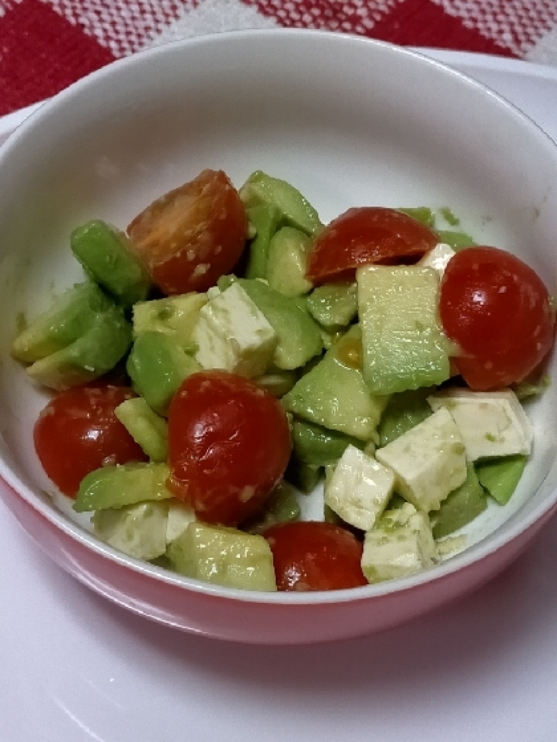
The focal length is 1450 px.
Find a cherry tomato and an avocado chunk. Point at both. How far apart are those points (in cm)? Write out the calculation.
Cherry tomato: pixel (226, 445), depth ≈ 26.0 cm
Avocado chunk: pixel (401, 327), depth ≈ 27.5 cm
Offset in the image plane ≈ 3.9 cm
Depth offset = 27.5 - 26.0 = 1.5 cm
Total distance = √(offset in the image plane² + depth offset²) = √(3.9² + 1.5²) = 4.2 cm
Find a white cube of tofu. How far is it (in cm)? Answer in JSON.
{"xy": [427, 460], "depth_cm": 26.5}
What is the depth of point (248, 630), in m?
0.236
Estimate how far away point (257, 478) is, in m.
0.262
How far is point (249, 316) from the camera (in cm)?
27.3
